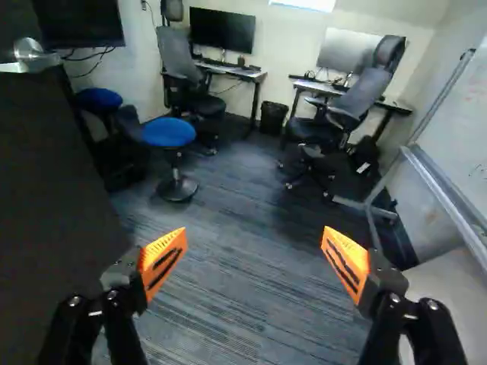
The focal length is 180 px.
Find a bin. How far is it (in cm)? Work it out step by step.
Pixel: (272, 118)
Endpoints: (269, 134), (275, 103)
Size in pixels = sqrt((275 - 269)^2 + (134 - 103)^2) = 32 px
Physical size ≈ 41.2 cm
Depth = focal length * physical size / size in pixels = 180 * 41.2 / 32 = 231.8 cm
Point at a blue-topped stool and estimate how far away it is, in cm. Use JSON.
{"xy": [169, 131], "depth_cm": 115.0}
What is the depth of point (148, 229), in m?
1.212
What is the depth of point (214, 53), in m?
2.409
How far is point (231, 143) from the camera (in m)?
2.267
